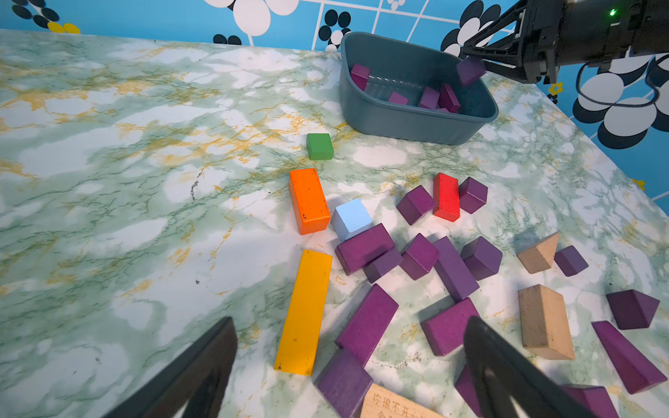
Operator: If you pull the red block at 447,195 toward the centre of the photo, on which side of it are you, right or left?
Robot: left
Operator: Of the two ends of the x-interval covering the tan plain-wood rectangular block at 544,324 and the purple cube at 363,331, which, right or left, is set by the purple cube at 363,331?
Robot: left
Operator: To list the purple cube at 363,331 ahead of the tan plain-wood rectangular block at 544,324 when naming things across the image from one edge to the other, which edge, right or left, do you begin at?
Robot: left
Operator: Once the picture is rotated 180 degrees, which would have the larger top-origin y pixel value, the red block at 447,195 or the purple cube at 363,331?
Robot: the red block
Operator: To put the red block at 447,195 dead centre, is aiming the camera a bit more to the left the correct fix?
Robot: no
